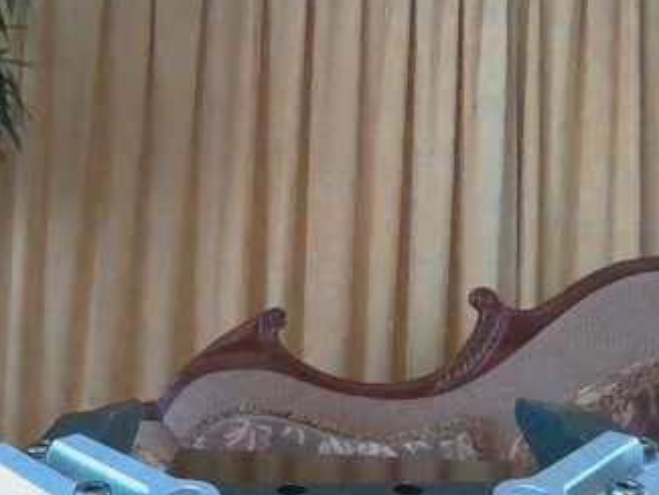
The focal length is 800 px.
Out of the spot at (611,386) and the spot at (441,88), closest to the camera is the spot at (611,386).
